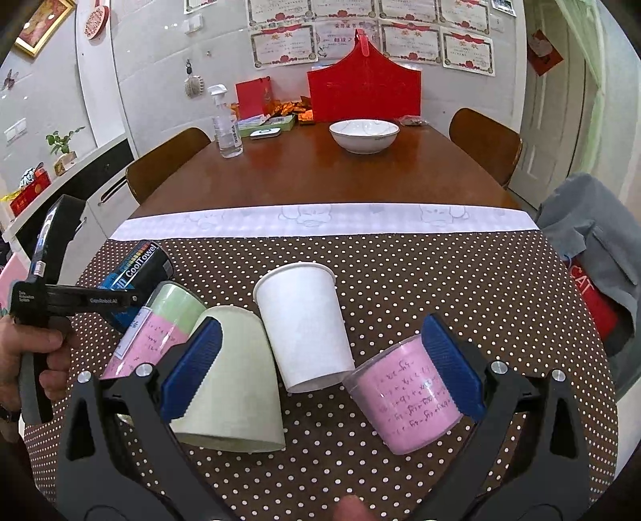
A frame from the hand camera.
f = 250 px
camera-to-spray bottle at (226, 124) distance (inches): 22.8
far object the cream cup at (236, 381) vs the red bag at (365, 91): red bag
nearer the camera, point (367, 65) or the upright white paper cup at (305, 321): upright white paper cup at (305, 321)
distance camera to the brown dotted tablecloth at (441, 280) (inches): 9.8
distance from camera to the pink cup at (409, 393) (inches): 4.7
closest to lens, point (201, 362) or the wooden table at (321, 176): point (201, 362)
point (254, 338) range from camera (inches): 6.4
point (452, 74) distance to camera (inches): 30.9
